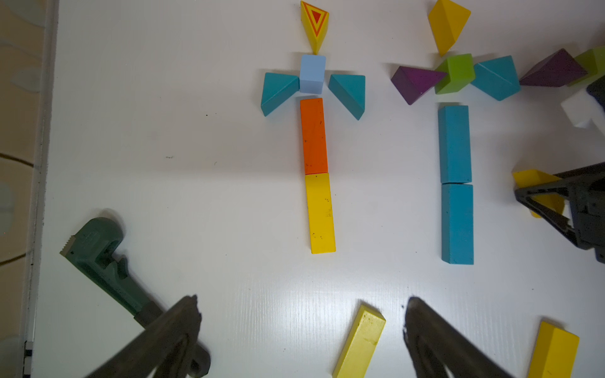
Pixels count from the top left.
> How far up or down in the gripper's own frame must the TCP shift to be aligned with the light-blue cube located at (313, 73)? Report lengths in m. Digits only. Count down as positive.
-0.089
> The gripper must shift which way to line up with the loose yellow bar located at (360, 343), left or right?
right
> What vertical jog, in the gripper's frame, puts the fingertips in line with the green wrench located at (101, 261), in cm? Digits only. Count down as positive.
10.1
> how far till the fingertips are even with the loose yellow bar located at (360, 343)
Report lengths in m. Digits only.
0.080
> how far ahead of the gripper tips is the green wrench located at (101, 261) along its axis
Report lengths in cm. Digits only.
12.8
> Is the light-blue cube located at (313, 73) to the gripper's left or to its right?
right
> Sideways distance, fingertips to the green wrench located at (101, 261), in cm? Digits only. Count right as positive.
-24.2
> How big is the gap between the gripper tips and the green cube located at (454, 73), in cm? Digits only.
29.5
